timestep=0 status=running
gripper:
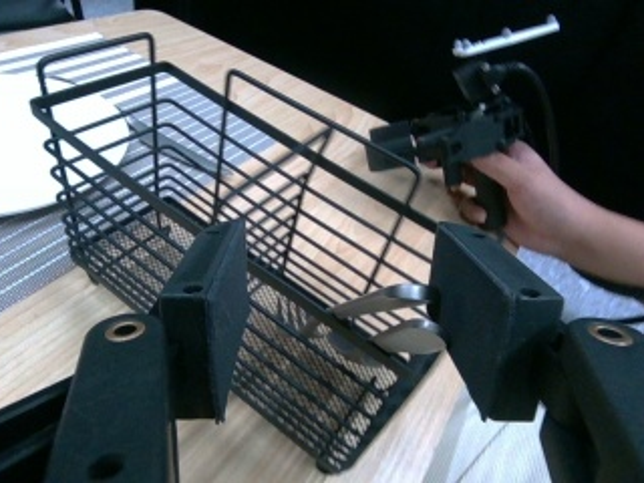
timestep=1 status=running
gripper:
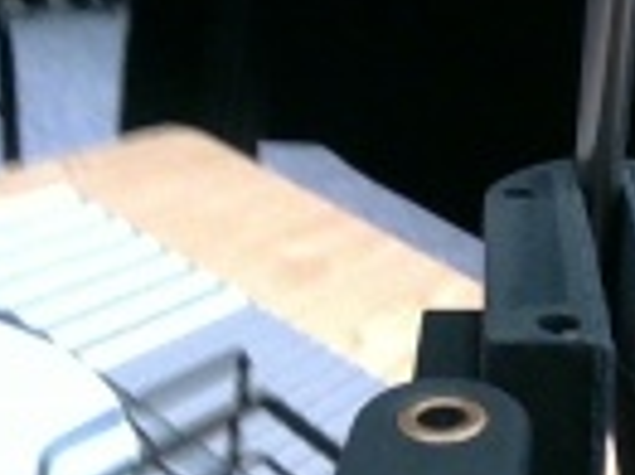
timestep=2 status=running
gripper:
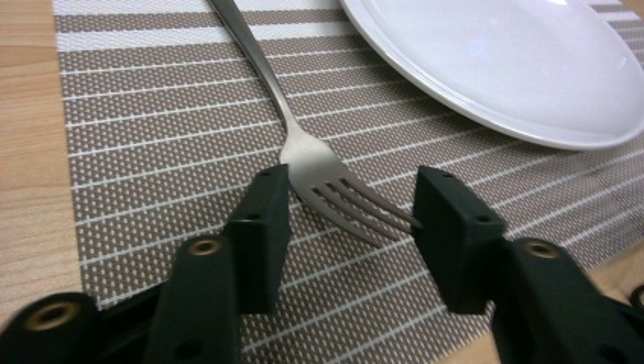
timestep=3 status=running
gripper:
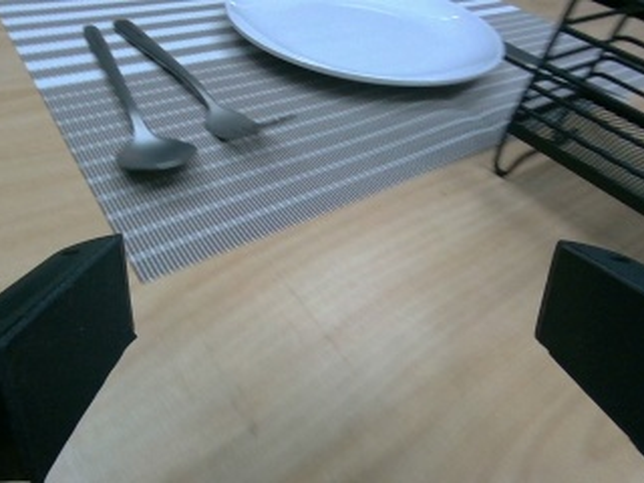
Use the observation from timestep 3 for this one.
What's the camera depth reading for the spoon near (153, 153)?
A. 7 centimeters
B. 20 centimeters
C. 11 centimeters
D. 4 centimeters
B
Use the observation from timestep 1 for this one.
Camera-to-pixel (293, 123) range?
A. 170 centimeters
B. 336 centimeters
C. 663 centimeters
A
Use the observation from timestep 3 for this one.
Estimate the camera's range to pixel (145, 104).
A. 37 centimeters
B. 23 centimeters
B
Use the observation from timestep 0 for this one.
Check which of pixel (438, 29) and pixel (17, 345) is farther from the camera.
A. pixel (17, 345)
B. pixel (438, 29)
B
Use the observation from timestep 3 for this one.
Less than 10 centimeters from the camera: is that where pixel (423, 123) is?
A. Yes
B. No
B
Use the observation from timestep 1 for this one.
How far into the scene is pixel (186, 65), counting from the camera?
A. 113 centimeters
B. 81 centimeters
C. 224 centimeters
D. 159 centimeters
D
